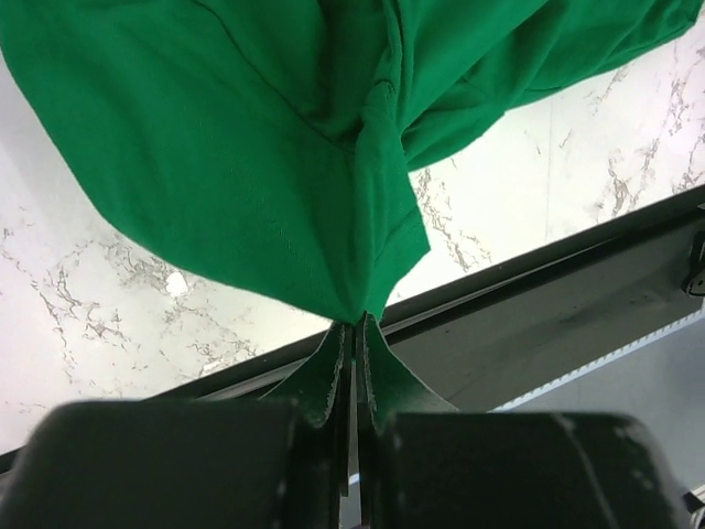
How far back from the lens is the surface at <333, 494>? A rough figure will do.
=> Estimated at 6 cm.
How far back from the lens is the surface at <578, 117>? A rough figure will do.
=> Estimated at 29 cm.
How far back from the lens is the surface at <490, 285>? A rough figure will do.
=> Estimated at 33 cm.
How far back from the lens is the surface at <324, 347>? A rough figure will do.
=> Estimated at 11 cm.
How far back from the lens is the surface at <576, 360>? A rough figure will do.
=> Estimated at 41 cm.
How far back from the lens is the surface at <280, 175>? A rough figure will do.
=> Estimated at 21 cm.
